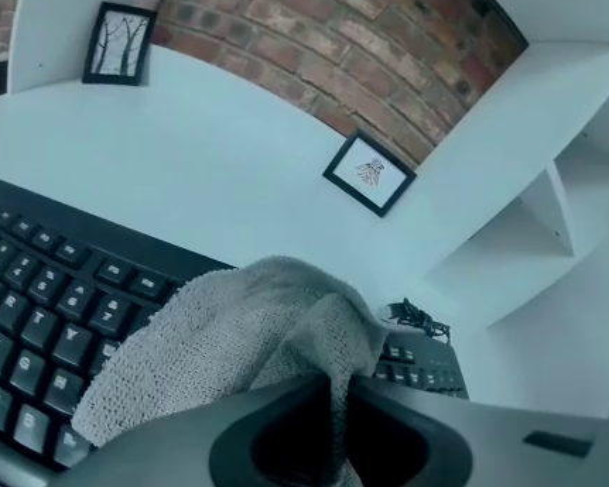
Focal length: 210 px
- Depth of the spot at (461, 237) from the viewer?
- 24.3 cm
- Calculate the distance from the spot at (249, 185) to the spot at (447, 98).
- 46.7 cm
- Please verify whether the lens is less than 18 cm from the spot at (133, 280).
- yes
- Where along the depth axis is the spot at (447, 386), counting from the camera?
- 14.4 cm
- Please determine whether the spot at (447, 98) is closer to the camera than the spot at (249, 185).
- no
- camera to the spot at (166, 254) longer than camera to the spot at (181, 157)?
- no
